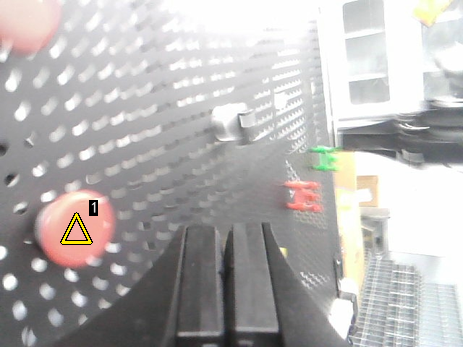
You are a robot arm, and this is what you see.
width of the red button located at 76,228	3.9 cm
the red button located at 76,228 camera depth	18.2 cm
